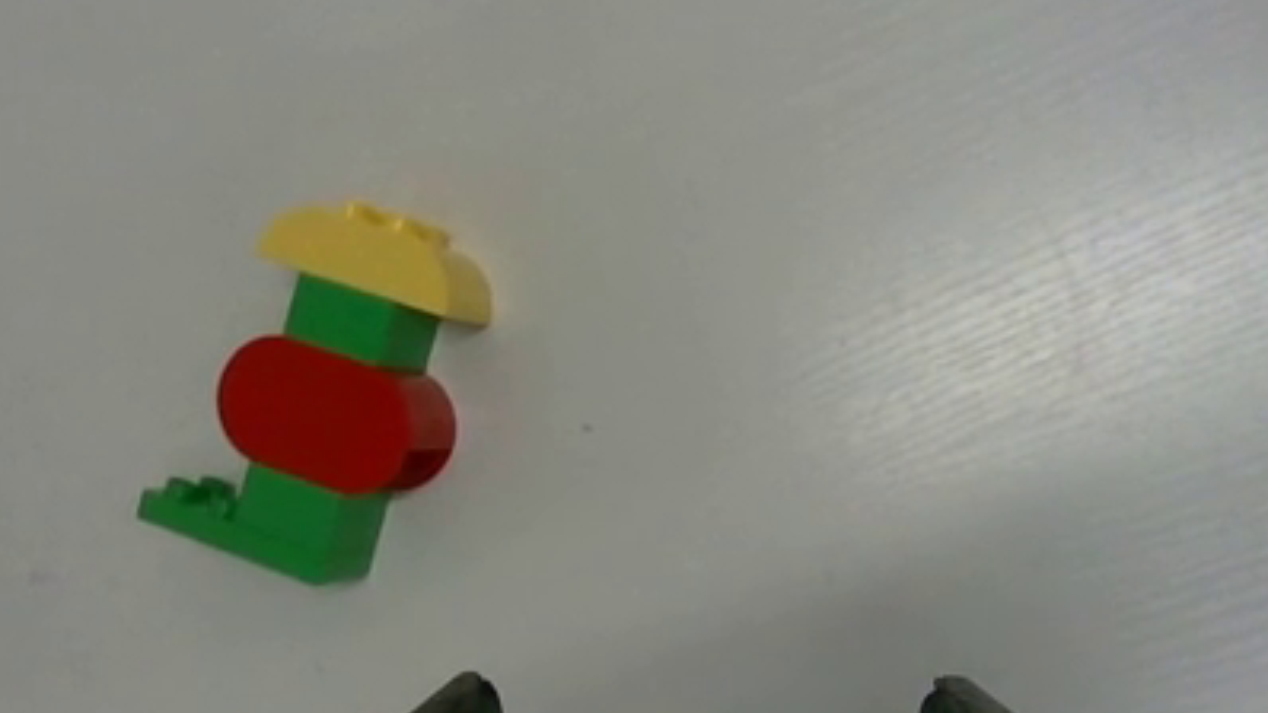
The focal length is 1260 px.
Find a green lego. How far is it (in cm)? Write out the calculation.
Position in the image: (364, 326)
Edges: (290, 302), (432, 350)
Apparent size = sqrt((432 - 290)**2 + (350 - 302)**2) = 150 px
Actual size ~ 4.1 cm
Depth = focal length * actual size / apparent size = 1260 * 4.1 / 150 = 34.4 cm
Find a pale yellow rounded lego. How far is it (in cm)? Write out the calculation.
Position in the image: (377, 253)
Edges: (279, 219), (488, 289)
Apparent size = sqrt((488 - 279)**2 + (289 - 219)**2) = 220 px
Actual size ~ 5.9 cm
Depth = focal length * actual size / apparent size = 1260 * 5.9 / 220 = 33.8 cm
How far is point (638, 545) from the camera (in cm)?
36.4
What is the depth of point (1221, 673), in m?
0.333
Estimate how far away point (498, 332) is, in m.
0.369
